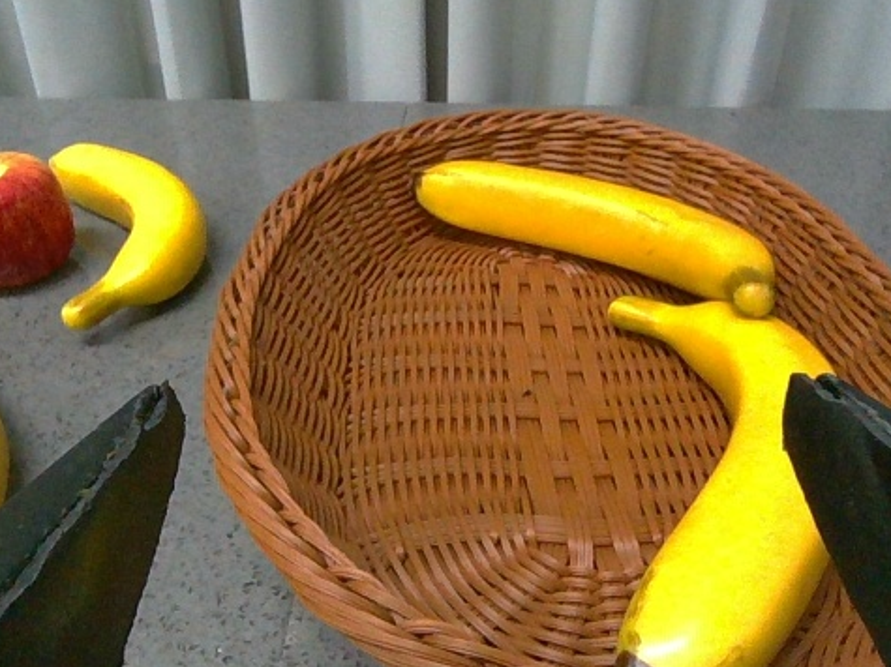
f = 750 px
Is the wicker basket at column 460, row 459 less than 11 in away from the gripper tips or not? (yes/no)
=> Yes.
